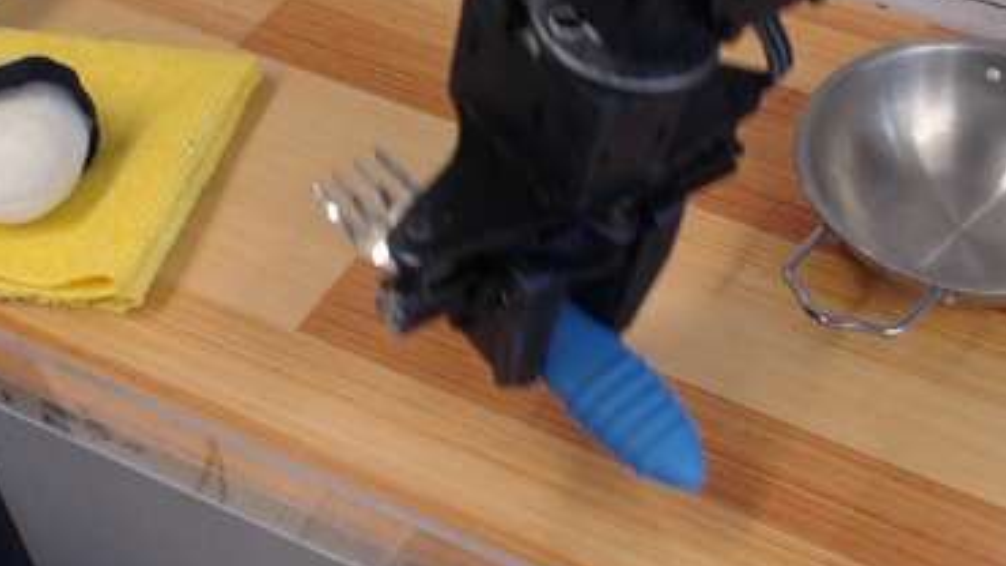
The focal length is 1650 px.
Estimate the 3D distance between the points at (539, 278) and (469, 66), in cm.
4.9
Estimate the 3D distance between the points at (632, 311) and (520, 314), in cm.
5.2
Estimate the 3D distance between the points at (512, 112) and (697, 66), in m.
0.05
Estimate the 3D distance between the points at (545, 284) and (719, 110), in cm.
6.0
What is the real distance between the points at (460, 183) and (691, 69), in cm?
6.0
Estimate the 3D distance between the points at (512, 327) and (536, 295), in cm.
1.1
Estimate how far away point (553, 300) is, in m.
0.37
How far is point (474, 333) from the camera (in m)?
0.40
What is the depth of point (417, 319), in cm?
35.7
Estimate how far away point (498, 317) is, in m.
0.37
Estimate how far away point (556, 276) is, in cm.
36.6
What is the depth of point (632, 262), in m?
0.40
